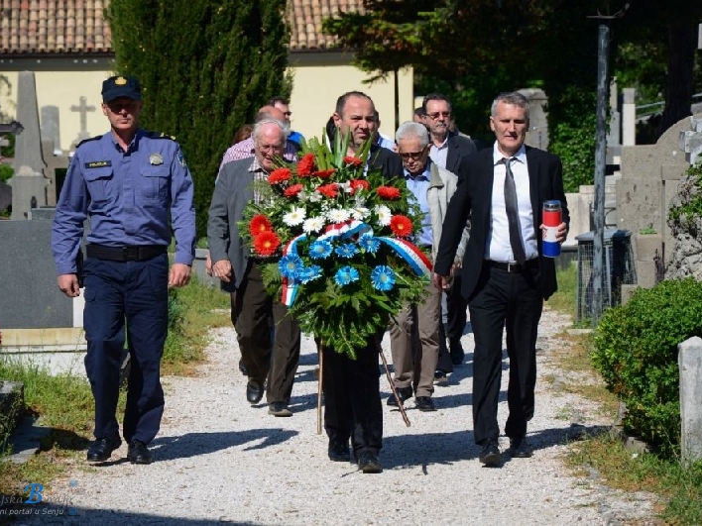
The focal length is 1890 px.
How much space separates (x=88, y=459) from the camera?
35.7 ft

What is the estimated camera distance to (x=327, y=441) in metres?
11.9

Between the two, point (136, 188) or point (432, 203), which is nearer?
point (136, 188)

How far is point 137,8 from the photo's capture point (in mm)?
29224

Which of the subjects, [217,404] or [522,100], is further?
[217,404]

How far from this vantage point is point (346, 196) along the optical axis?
10.5 meters

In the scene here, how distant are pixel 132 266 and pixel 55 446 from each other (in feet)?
4.42

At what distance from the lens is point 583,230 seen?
28681mm

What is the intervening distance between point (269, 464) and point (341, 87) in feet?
137

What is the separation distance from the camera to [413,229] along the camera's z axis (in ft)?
35.0

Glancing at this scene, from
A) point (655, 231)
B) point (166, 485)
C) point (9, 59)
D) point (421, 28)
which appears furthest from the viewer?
point (9, 59)

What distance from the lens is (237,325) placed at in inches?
543

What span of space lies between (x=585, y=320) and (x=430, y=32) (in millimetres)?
18633

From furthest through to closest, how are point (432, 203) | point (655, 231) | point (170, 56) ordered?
1. point (170, 56)
2. point (655, 231)
3. point (432, 203)

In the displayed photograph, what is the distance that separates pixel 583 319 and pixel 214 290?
5.69m

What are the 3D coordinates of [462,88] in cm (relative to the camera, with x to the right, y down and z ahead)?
(357, -558, 6028)

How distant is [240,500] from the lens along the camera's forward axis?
32.2ft

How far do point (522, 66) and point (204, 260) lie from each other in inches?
788

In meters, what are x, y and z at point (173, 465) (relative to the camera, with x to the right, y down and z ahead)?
(-1.04, 1.18, 11.04)

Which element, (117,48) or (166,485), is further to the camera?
(117,48)

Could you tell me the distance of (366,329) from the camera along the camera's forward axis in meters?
10.5

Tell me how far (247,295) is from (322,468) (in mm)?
2800

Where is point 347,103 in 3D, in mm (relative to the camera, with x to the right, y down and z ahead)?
(-22, -1034, 12217)
